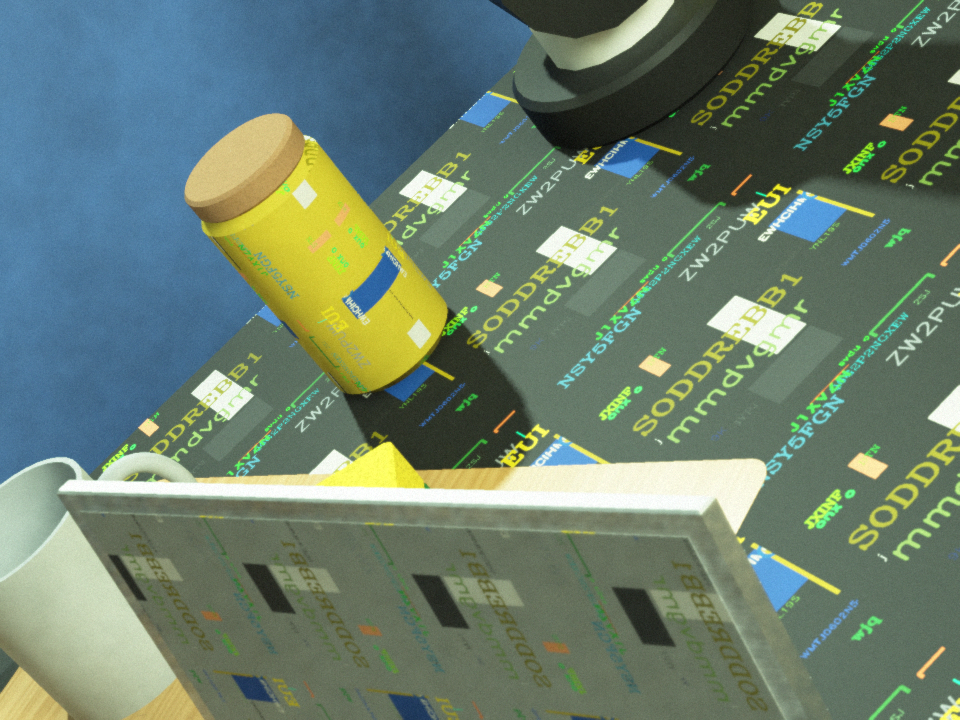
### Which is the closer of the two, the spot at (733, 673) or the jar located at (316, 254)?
The spot at (733, 673).

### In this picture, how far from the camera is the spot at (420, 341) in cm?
126.7 cm.

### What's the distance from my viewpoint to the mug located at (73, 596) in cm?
116.0 cm.

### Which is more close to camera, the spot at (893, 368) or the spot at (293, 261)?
The spot at (893, 368).

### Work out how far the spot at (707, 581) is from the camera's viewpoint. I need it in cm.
70.1 cm.

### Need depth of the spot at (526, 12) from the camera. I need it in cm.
127.1 cm.

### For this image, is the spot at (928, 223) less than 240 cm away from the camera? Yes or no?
Yes.

